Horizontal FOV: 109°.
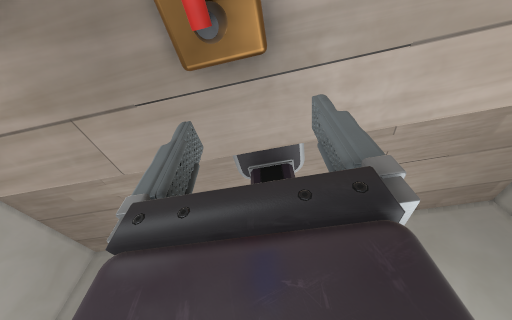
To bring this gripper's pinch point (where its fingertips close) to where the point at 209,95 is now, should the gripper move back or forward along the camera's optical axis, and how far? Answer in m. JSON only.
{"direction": "forward", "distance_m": 0.104}

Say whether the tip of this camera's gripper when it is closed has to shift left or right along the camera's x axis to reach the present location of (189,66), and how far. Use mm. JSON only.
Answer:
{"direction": "left", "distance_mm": 72}

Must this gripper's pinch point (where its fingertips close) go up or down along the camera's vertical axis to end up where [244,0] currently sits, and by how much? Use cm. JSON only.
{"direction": "up", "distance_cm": 11.9}

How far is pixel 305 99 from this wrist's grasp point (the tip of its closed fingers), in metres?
0.145

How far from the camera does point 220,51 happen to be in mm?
198

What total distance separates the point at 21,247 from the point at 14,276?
9.06 inches

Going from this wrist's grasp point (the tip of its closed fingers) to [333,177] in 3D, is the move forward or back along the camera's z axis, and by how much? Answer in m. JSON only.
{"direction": "back", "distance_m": 0.086}

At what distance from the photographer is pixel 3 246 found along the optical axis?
156.1 centimetres

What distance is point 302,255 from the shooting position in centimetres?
4.7

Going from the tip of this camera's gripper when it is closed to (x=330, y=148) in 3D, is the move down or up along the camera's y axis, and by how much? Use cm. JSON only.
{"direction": "down", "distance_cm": 2.2}

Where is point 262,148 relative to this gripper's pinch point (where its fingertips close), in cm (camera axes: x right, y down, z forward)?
(1.4, 0.9, 16.8)

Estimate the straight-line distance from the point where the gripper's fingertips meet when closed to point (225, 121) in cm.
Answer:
14.1

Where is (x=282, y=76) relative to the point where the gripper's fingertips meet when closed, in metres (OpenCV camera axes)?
(0.037, -0.080, 0.090)

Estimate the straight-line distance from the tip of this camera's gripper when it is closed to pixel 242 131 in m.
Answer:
0.146

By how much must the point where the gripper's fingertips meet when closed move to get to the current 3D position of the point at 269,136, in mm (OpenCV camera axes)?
(25, -9, 151)

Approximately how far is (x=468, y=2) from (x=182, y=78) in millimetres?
331

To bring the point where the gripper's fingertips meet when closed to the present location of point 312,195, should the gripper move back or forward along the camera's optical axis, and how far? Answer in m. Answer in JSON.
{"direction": "back", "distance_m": 0.090}

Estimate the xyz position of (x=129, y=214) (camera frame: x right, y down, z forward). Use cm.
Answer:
(-4.9, 2.1, 7.1)

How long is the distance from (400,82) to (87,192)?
6.916 ft

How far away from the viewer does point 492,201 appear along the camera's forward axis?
1803mm
